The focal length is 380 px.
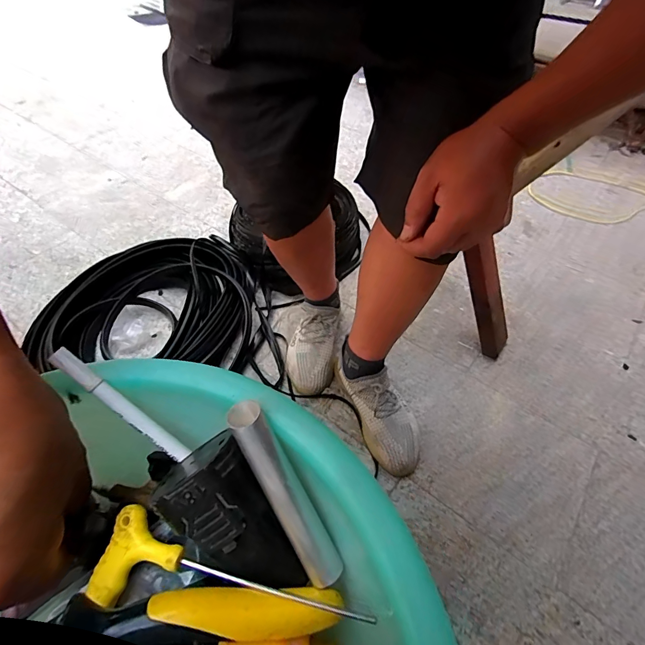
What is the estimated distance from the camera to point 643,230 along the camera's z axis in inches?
49.08

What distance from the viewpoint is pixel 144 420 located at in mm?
223

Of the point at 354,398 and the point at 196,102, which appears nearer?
the point at 196,102

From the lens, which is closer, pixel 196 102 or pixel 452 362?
pixel 196 102

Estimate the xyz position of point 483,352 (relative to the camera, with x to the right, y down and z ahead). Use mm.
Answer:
(384, 73, 899)

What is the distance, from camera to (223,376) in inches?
8.56

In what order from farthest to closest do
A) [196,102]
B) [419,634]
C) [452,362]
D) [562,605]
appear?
[452,362]
[562,605]
[196,102]
[419,634]

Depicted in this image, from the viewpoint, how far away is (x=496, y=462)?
2.506ft

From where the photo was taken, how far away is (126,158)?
5.058 ft

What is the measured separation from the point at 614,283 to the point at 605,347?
0.264 metres

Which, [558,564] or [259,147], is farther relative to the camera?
[558,564]

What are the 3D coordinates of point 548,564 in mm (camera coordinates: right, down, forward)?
(392, 419, 654)

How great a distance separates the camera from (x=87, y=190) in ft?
4.604

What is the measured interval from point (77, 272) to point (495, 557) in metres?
1.256

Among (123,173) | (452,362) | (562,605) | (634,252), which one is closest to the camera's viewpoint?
(562,605)

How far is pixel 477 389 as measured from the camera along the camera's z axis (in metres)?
0.871

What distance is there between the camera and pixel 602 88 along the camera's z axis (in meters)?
0.328

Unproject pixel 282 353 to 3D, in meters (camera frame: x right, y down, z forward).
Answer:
(-0.097, 0.075, 0.916)

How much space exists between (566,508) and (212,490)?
0.788 meters

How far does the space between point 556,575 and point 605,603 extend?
3.04 inches

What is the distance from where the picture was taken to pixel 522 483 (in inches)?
29.17

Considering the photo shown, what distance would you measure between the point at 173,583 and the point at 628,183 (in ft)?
6.287

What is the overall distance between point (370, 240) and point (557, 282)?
0.815 m
